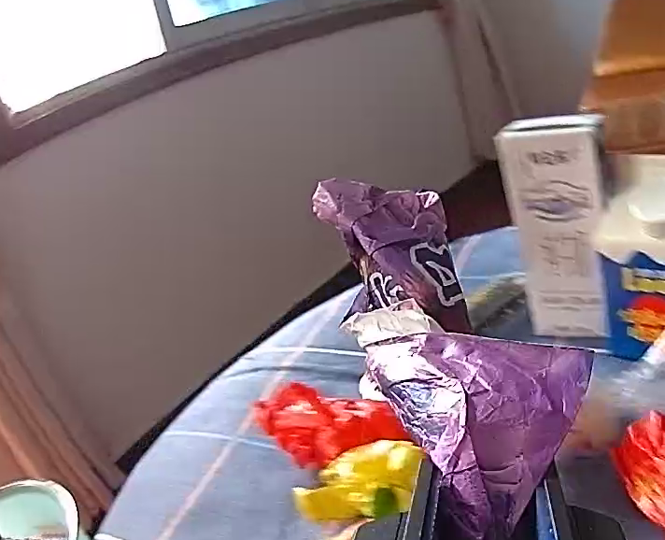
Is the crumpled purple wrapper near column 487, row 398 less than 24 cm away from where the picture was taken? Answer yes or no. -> Yes.
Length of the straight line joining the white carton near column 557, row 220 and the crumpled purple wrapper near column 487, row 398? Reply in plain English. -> The estimated distance from the crumpled purple wrapper near column 487, row 398 to the white carton near column 557, row 220 is 22.0 cm.
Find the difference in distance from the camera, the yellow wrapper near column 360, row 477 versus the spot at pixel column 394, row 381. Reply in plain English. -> The camera's distance to the yellow wrapper near column 360, row 477 is greater than its distance to the spot at pixel column 394, row 381 by 7.8 cm.
